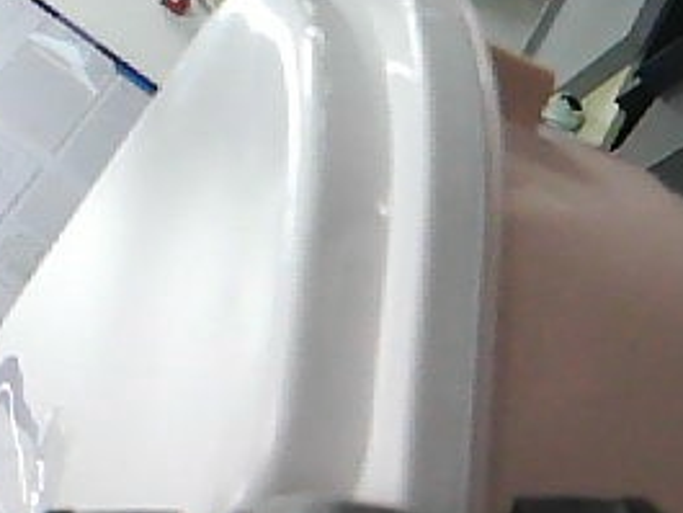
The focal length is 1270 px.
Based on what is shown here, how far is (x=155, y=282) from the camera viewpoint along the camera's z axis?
8.17 inches

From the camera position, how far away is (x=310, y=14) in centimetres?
18.1

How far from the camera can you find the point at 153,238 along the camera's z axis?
0.222m

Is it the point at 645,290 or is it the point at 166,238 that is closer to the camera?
the point at 645,290

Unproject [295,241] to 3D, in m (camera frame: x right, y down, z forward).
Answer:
(-0.005, -0.002, 0.146)

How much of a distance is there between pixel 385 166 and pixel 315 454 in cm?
4.0

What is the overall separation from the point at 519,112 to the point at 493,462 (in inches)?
2.15

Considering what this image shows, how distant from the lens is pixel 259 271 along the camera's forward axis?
154mm

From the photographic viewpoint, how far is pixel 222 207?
185 millimetres

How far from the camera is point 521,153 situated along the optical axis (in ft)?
0.537

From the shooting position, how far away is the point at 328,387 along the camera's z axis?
0.433ft

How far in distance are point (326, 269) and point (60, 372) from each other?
0.389 ft

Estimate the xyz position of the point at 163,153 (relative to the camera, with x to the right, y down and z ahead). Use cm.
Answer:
(-3.4, -2.0, 24.5)

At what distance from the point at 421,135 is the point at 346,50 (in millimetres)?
22

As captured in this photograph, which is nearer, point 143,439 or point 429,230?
point 429,230

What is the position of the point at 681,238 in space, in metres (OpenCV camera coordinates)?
(0.046, -0.002, 0.174)

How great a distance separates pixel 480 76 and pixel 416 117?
0.043 ft

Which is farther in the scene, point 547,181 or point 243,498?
point 547,181

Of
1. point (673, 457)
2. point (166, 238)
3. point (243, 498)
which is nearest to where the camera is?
point (243, 498)

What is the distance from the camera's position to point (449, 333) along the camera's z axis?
13.7 cm

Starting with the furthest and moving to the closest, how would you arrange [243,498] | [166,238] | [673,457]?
1. [166,238]
2. [673,457]
3. [243,498]

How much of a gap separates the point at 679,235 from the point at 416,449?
0.212 ft

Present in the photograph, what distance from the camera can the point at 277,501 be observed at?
0.116 m
